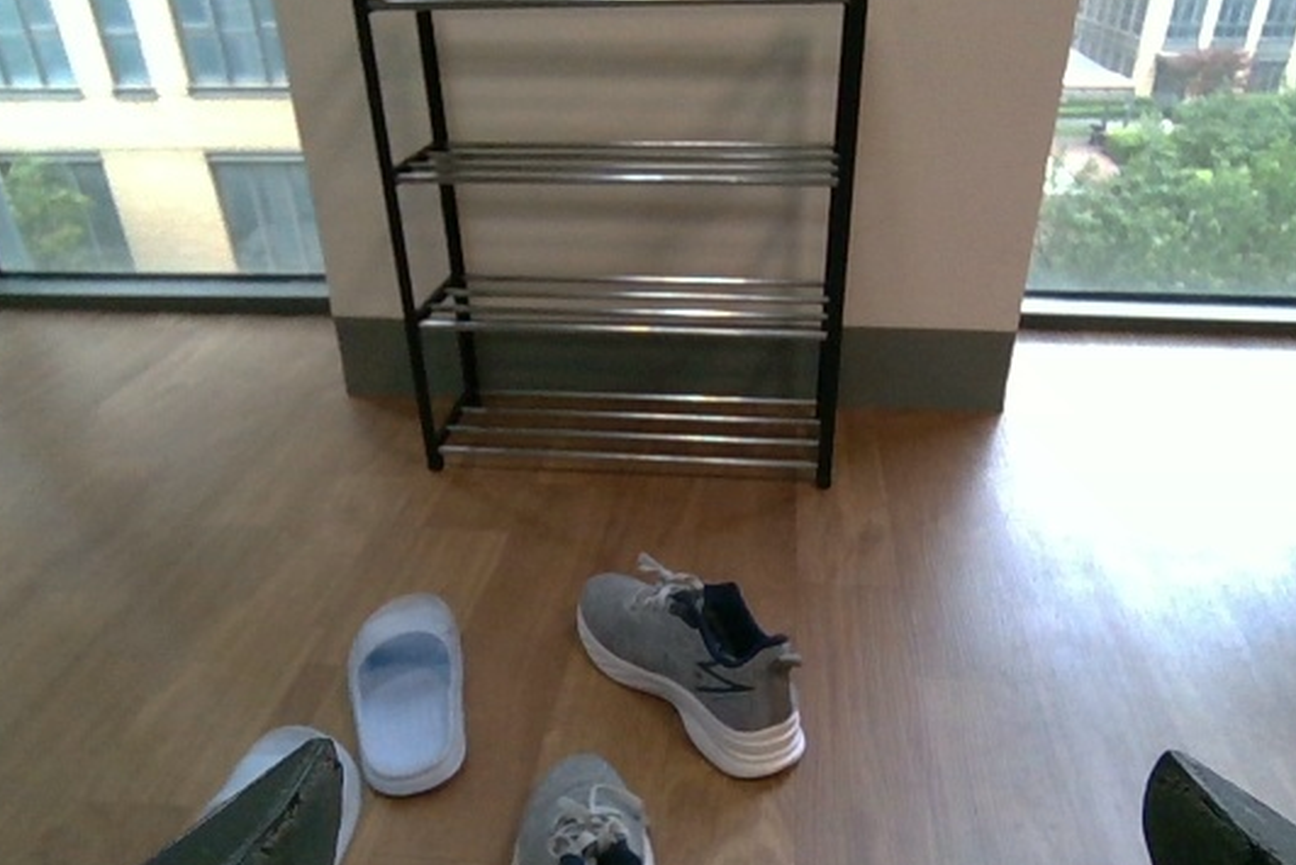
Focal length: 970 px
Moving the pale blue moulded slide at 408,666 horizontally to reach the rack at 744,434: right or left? right
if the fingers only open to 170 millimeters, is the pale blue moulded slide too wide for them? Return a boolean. false
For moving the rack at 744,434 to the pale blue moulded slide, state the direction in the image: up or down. down
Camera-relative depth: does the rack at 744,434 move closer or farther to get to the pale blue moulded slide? closer
